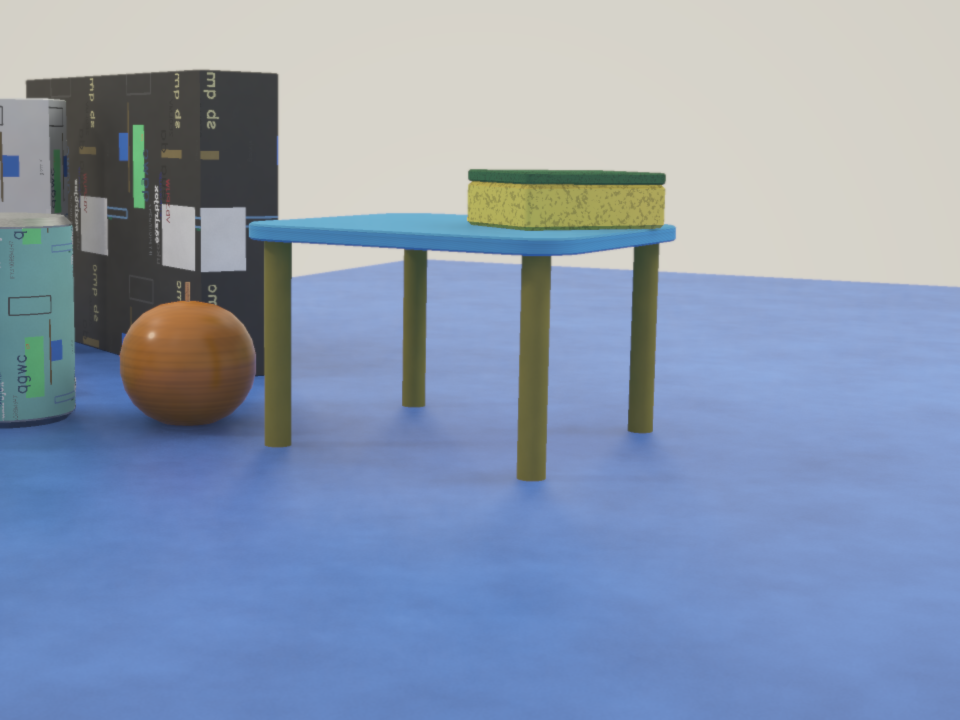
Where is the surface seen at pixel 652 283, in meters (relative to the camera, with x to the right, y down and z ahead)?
(0.092, -0.041, 0.799)

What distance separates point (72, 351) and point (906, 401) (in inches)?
19.67

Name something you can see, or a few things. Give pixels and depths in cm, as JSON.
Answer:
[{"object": "sponge", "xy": [565, 199], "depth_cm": 72.4}]

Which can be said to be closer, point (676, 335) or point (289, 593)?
point (289, 593)

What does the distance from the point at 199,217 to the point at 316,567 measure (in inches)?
17.48

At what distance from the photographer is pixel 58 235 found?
79.2 centimetres

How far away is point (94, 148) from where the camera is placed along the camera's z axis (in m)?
1.06

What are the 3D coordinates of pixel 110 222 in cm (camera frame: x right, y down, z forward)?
(-25.9, -9.6, 105.2)

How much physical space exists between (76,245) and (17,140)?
0.324 ft

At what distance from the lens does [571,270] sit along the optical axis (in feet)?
6.05

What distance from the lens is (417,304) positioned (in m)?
0.87

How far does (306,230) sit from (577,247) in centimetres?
13.3

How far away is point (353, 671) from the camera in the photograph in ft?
1.44

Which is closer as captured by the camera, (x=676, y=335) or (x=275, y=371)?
(x=275, y=371)

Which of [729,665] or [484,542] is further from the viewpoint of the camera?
[484,542]

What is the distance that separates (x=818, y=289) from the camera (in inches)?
65.25

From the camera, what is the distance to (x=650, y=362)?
80.5cm

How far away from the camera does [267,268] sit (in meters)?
0.74
